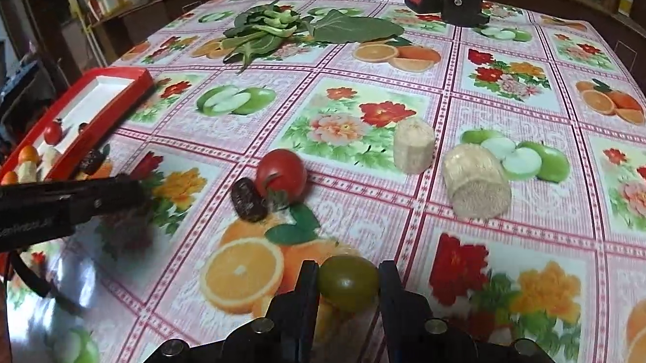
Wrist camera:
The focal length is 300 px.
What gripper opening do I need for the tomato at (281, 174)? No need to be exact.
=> 3 cm.
